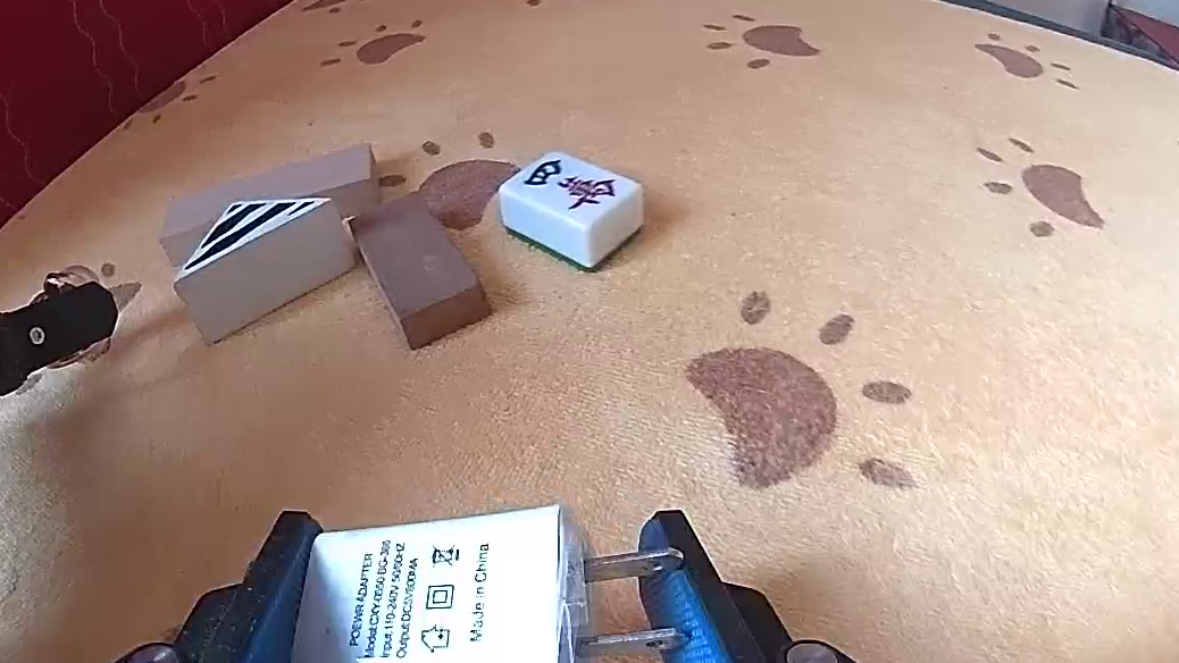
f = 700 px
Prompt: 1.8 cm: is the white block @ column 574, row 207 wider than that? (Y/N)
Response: Y

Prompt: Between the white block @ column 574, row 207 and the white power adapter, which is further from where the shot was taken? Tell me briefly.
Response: The white block lies farther out.

